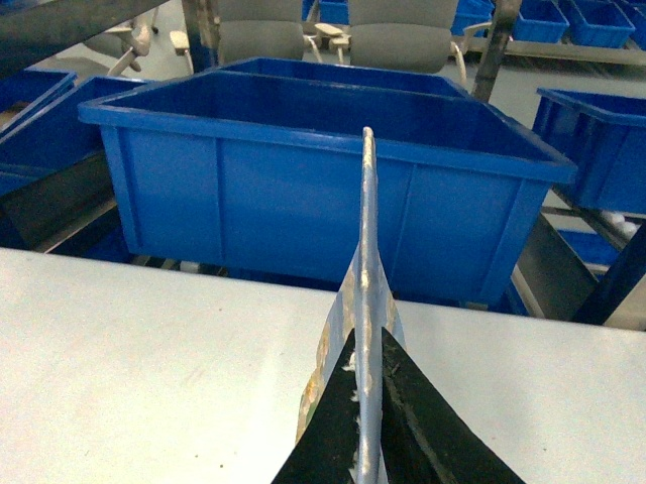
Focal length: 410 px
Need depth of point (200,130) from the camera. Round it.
37 cm

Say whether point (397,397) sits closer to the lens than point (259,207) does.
yes

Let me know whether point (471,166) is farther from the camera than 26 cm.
yes

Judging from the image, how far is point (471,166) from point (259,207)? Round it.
21 cm

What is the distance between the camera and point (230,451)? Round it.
27 cm

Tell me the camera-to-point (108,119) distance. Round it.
38 cm

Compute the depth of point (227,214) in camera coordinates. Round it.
42 cm

